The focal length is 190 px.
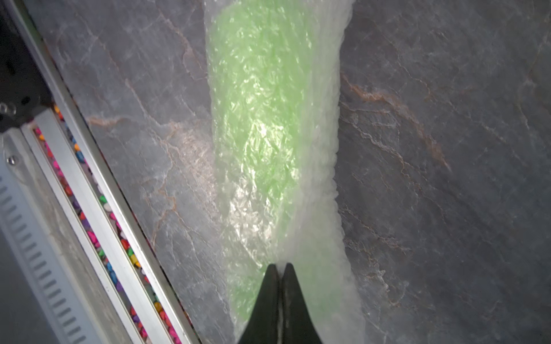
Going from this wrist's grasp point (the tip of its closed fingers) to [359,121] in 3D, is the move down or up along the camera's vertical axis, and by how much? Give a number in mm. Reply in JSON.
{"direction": "up", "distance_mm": 92}

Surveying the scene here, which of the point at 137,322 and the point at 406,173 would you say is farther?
the point at 137,322

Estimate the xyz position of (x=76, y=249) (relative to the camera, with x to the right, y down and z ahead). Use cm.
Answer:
(-22.0, 8.4, 21.1)

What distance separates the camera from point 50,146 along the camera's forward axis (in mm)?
209

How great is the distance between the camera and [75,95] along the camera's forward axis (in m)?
0.20

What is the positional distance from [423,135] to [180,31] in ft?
0.85

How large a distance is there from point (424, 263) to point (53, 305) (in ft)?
1.30

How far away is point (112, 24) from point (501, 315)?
0.48 metres

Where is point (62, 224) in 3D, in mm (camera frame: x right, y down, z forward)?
(-235, 58, 211)

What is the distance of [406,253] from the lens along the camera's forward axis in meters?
0.19

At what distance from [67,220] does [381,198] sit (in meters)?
0.34

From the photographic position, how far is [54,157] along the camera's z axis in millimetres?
211

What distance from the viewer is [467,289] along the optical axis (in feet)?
0.62

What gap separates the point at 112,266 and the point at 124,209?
0.06 metres

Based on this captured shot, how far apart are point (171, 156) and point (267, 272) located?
0.17 meters

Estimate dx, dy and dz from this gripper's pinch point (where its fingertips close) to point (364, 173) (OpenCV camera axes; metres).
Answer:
(0.086, -0.045, 0.095)

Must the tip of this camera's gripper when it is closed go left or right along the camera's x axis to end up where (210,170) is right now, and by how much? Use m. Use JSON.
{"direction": "left", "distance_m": 0.069}

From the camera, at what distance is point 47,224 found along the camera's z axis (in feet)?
0.69

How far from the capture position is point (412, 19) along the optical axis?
0.18 meters

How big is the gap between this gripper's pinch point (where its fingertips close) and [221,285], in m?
0.14

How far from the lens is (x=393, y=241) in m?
0.19

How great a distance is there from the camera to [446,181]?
0.19m

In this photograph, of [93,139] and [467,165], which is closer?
[467,165]

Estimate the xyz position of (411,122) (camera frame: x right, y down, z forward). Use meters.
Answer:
(0.131, -0.040, 0.187)
